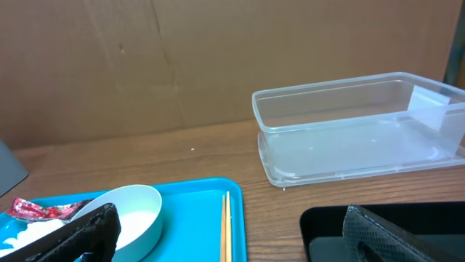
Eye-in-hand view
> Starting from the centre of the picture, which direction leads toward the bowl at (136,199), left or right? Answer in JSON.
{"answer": "left"}
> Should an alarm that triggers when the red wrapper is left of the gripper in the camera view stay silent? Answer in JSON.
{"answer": "no"}
